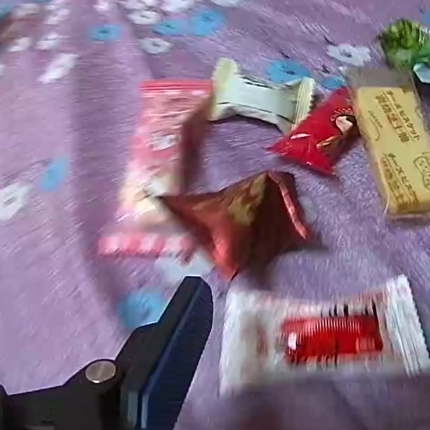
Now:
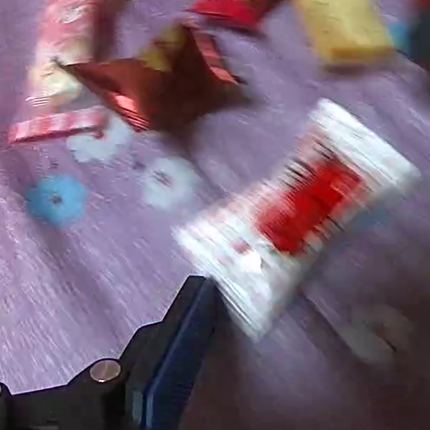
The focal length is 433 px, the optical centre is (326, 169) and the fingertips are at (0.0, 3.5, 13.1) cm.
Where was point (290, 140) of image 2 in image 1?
[356, 284]
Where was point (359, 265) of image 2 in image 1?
[401, 394]
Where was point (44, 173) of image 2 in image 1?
[133, 288]
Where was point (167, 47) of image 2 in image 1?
[255, 202]
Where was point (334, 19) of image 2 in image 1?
[400, 172]
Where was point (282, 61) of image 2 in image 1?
[352, 206]
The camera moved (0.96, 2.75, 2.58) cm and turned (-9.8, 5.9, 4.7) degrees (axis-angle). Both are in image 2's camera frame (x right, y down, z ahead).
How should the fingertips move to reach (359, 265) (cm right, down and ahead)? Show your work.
Match in image 1: (401, 394)
Lens distortion: too large to triangulate
Estimated depth ≈ 13.6 cm
Right of the camera = (x - centre x) · depth / focal length = (359 - 326) · 13.6 / 433 = 1.0 cm
Down from the camera = (y - centre y) · depth / focal length = (265 - 169) · 13.6 / 433 = 3.0 cm
From the fingertips = (right, down, depth) - fingertips = (1.0, 3.0, 13.6) - (0.0, 3.5, 13.1) = (1.0, -0.5, 0.5) cm
Would the fingertips close on that exact spot? maybe
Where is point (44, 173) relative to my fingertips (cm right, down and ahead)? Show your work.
Match in image 1: (133, 288)
Lens distortion: too large to triangulate
Estimated depth ≈ 13.4 cm
Right of the camera ≈ -10.3 cm
Down from the camera ≈ 0.2 cm
From the fingertips = (right, down, depth) - fingertips = (-10.3, 0.2, 13.4) - (0.0, 3.5, 13.1) = (-10.3, -3.3, 0.3) cm
Would the fingertips close on that exact spot? no
